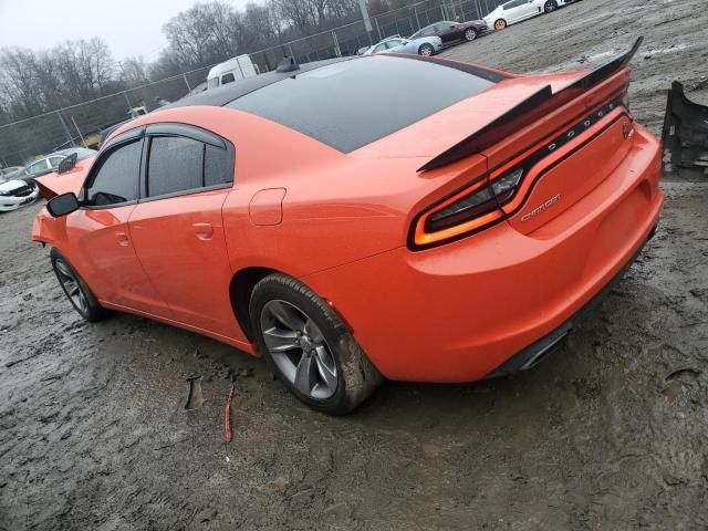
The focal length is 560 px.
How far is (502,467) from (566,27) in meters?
18.5

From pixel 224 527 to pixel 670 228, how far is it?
3138 mm

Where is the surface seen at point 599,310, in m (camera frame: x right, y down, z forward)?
(1.25, 0.23, 2.84)

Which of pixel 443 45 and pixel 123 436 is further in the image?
pixel 443 45

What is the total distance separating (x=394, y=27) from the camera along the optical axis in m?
42.0

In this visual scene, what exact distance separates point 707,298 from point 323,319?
6.25ft

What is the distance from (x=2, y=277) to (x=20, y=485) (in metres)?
5.95

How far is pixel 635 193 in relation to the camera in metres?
2.35

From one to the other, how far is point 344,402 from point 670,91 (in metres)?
3.02

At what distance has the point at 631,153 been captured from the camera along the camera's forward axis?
2.45 m

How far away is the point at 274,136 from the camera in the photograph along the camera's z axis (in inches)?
98.3

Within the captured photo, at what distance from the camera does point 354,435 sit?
253 cm

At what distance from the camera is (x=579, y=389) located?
237 centimetres

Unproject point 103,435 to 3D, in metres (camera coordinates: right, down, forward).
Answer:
(-1.41, 0.96, 3.14)

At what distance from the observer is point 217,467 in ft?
8.55

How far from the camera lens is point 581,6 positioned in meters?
23.8

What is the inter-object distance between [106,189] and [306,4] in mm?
81384

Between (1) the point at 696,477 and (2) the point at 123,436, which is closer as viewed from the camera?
(1) the point at 696,477

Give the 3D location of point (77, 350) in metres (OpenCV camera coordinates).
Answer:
(-2.20, 0.67, 4.43)

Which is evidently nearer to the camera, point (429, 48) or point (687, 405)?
point (687, 405)

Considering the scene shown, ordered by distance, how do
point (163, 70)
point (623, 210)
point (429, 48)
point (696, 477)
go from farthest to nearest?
point (163, 70), point (429, 48), point (623, 210), point (696, 477)

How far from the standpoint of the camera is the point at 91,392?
3.70 meters

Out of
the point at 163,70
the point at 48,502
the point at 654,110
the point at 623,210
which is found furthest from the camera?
the point at 163,70
